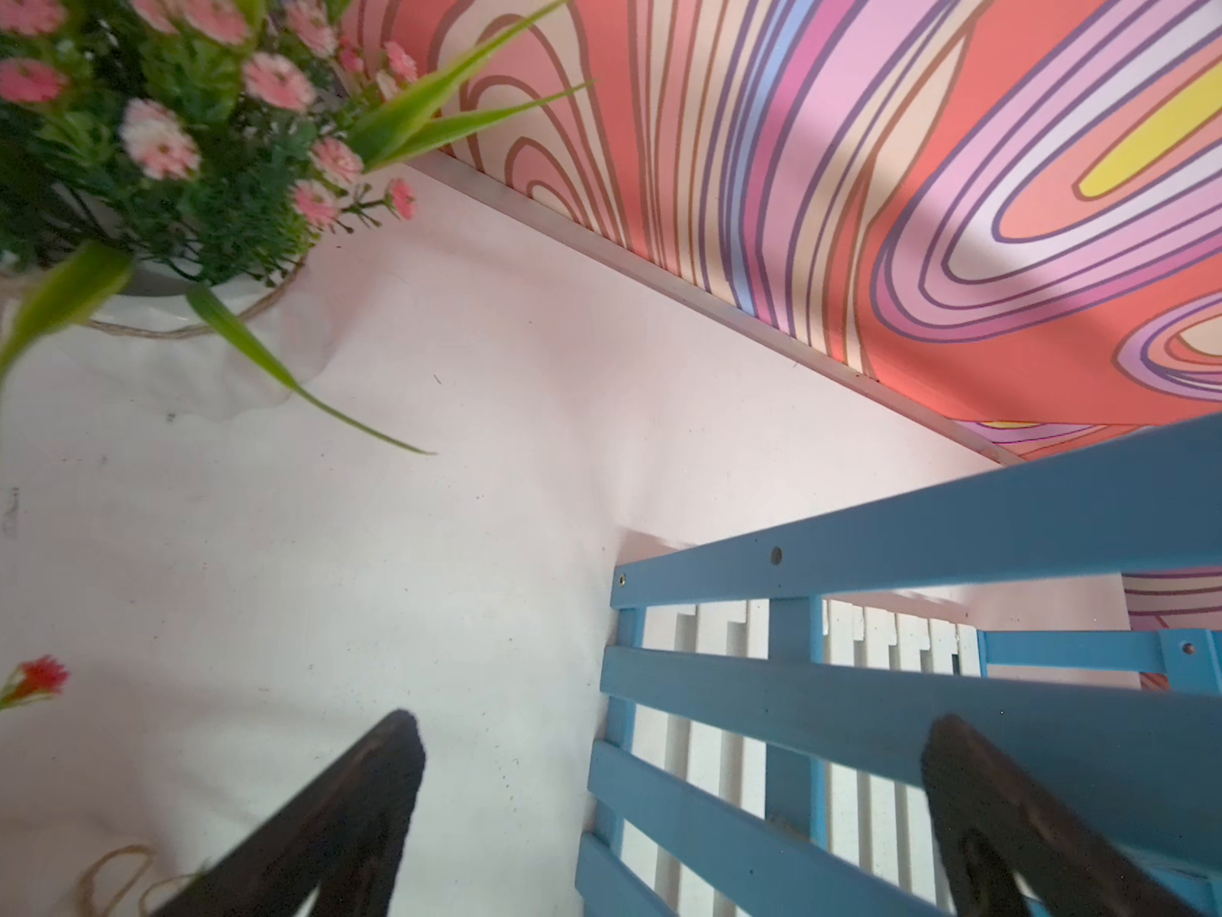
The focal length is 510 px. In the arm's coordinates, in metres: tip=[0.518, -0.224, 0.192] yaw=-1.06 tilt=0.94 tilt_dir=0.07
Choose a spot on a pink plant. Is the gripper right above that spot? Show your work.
Pink plant: pixel (278, 84)
Going straight down, the gripper lands at: (476, 689)
Gap right in the image ≈ -0.083 m
Gap up in the image ≈ 0.112 m
Image right, in the arm's axes = (cos(yaw), sin(yaw)) = (cos(-1.06), sin(-1.06)) = (0.489, -0.872)
Image up, in the arm's axes = (-sin(yaw), cos(yaw)) = (0.872, 0.489)
Move = gap right × image right + gap up × image up = -0.083 × (0.489, -0.872) + 0.112 × (0.872, 0.489) = (0.057, 0.127) m
Goal = tip + move = (0.518, -0.224) + (0.057, 0.127) = (0.575, -0.097) m
Distance to move = √(0.057² + 0.127²) = 0.139 m
Lined up (within 0.02 m)? 0.139 ≥ 0.02, so no
